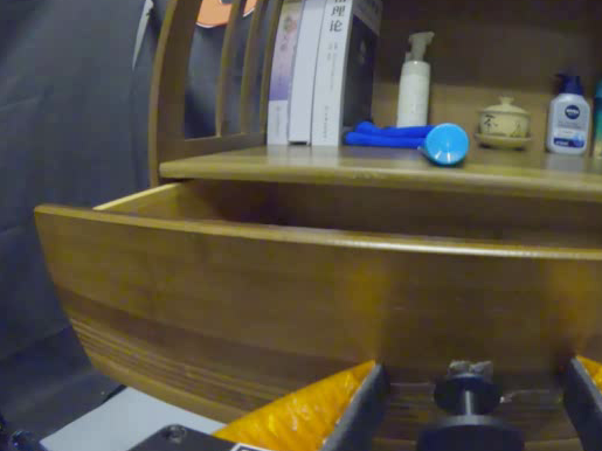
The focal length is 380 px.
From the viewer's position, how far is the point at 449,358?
0.136 m

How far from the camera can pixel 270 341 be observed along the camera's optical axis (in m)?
0.169

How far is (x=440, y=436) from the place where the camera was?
10.0 cm

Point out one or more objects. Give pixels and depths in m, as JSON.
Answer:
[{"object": "countertop", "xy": [373, 173], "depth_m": 0.247}, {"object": "white pump bottle", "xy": [414, 82], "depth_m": 0.479}, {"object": "white-and-blue bottle", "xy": [568, 118], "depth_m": 0.403}, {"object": "small lidded pot", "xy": [505, 123], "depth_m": 0.416}]

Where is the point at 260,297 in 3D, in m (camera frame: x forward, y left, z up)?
(0.161, 0.020, -0.034)

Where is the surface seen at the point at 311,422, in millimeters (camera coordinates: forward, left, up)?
(108, 4, -72)

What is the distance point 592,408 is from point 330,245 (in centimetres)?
11.4

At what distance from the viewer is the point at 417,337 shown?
13.8 cm

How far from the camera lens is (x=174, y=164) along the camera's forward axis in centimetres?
32.5

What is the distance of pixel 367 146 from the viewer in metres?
0.433

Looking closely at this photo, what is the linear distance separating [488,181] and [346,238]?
13.5 centimetres

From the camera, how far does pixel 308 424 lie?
10.7cm

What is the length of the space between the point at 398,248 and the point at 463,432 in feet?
0.252

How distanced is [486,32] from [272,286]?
0.538 meters

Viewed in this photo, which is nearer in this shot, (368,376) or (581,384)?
(581,384)

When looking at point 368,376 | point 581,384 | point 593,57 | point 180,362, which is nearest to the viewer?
point 581,384

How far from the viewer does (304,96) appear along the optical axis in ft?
1.500

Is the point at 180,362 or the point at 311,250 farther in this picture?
the point at 180,362
